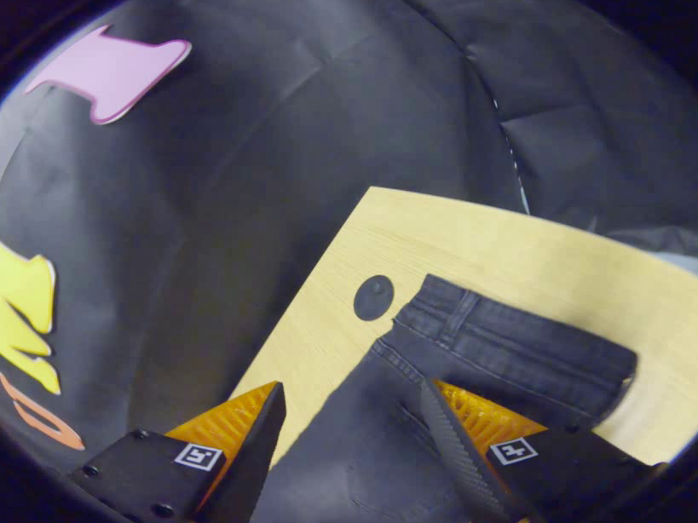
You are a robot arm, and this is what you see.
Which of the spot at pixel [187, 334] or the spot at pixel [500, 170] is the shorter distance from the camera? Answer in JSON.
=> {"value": "spot at pixel [187, 334]"}
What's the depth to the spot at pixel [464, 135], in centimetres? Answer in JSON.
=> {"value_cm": 44.6}
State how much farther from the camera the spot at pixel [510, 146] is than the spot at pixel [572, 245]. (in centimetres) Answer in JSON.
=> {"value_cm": 39.2}
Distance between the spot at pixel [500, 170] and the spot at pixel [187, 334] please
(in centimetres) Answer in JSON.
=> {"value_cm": 75.2}
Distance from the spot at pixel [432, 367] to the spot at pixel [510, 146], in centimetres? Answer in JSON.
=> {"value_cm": 65.8}
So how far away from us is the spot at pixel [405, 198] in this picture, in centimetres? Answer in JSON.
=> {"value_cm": 33.1}
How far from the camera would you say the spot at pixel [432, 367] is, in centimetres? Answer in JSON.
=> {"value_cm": 17.9}
